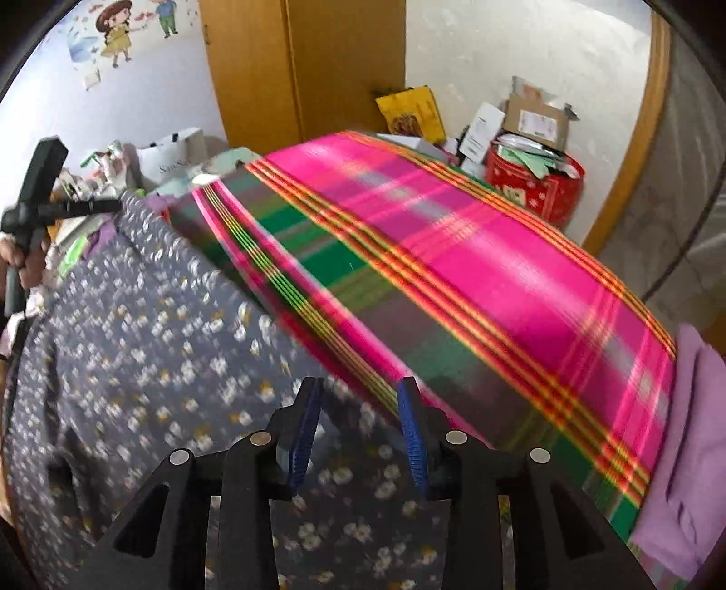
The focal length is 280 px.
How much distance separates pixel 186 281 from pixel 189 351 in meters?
0.060

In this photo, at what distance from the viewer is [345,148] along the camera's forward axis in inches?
12.42

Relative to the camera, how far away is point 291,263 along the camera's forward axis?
199 millimetres

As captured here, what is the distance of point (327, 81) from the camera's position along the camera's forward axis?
0.737 metres

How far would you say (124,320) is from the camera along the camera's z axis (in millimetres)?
169

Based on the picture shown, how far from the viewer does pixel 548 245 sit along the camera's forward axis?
0.205m

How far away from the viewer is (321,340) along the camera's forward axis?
0.531 ft

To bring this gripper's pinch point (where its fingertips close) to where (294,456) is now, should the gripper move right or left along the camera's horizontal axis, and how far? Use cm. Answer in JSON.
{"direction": "left", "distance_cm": 2.0}

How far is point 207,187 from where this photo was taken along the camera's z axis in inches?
11.18

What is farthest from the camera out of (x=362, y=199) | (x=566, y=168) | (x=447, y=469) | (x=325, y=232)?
(x=566, y=168)

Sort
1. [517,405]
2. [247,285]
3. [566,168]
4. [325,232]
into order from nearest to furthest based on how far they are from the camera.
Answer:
[517,405] → [247,285] → [325,232] → [566,168]

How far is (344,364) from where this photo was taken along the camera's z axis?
0.502 feet

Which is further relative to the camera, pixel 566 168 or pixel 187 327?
pixel 566 168

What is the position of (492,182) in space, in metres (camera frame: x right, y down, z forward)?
(0.406, -0.402, 0.739)

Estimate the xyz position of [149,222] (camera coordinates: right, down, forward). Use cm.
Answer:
(-20.4, -8.6, 20.2)

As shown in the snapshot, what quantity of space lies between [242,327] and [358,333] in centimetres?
7.0

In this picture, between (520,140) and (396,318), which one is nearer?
(396,318)

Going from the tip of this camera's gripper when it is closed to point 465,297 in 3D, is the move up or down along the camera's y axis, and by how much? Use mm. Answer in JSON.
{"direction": "up", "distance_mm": 46}

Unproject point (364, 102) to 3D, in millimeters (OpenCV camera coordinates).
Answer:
(8, -838, 899)

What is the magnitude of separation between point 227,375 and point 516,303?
0.620ft

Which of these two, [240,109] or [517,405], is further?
[240,109]

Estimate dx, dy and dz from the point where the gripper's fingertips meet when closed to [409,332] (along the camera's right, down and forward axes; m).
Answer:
(0.027, -0.024, 0.034)

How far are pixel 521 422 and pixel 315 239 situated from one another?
0.624ft

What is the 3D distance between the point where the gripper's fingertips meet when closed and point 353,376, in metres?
0.020

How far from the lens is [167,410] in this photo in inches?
5.08

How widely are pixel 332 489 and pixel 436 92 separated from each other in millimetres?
1296

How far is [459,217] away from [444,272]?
0.233 ft
